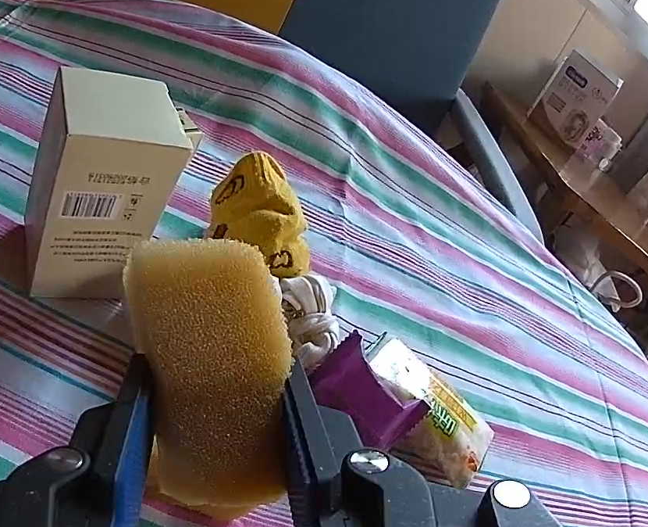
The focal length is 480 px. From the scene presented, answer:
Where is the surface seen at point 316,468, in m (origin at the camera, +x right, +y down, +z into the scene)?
(0.000, 0.036, 0.080)

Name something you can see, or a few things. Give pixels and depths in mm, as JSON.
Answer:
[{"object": "white box", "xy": [109, 181], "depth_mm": 166}, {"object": "yellow sponge", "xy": [209, 353], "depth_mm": 105}]

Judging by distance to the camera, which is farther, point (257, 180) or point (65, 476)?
point (257, 180)

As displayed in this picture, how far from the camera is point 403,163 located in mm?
451

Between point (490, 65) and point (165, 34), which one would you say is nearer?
point (165, 34)

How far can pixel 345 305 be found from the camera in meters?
0.311

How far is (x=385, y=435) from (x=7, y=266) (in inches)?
7.92

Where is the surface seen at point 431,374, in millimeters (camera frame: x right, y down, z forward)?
(64, 64, 272)

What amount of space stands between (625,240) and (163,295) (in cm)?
101.4

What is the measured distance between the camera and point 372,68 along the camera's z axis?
2.847 ft

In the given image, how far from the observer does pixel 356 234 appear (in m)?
0.369

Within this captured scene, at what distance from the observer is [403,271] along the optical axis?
36.9 cm

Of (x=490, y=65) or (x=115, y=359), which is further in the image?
(x=490, y=65)

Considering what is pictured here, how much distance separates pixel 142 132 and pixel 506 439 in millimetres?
297

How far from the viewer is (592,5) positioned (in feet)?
3.507

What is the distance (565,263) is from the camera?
96.0cm

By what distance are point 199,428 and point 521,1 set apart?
1338 mm

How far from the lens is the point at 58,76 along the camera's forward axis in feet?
0.534
